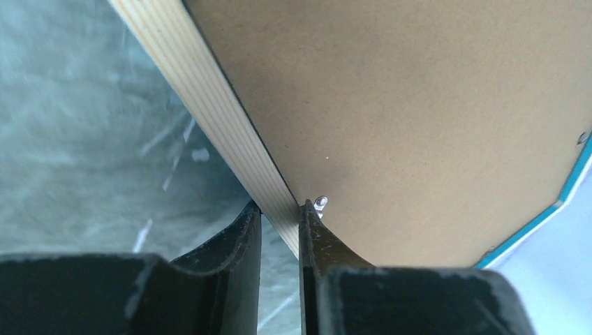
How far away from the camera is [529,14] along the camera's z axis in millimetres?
166

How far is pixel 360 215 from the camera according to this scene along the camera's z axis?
0.658 feet

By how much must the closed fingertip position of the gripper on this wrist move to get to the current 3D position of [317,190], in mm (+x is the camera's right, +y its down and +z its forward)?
(18, -6, 18)

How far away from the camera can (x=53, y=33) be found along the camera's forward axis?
0.08 meters

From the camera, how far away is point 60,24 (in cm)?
8.3

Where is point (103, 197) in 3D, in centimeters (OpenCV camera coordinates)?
(-7.4, 1.1, 11.6)

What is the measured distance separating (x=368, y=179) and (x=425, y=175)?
5.4cm

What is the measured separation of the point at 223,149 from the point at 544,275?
2.092 ft

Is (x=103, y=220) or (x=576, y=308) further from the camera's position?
(x=576, y=308)

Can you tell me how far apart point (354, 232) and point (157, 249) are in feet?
0.41

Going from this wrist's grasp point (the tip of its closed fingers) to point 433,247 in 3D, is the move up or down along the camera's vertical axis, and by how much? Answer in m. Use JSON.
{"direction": "down", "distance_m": 0.058}

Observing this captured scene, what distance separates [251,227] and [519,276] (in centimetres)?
62.5

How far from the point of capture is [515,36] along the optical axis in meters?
0.17

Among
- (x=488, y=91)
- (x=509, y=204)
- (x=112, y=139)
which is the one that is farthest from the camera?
(x=509, y=204)

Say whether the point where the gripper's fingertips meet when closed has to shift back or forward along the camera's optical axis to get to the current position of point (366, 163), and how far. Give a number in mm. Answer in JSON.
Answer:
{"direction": "forward", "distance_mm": 25}

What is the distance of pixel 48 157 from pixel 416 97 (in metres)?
0.16

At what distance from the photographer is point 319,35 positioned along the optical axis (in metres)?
0.12

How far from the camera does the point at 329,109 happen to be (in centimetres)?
14.1

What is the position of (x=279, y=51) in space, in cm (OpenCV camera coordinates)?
(-0.6, -4.5, 11.5)

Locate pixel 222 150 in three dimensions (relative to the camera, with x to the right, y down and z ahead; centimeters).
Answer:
(-2.8, -0.7, 11.7)

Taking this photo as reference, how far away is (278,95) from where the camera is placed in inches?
4.93

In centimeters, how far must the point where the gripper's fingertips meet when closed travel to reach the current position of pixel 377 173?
6.7

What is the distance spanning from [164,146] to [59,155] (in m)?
0.03

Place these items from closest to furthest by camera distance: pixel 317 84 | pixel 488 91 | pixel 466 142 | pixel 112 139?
pixel 112 139, pixel 317 84, pixel 488 91, pixel 466 142

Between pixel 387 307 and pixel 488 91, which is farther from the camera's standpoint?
pixel 488 91

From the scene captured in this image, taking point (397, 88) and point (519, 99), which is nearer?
point (397, 88)

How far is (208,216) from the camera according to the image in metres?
0.15
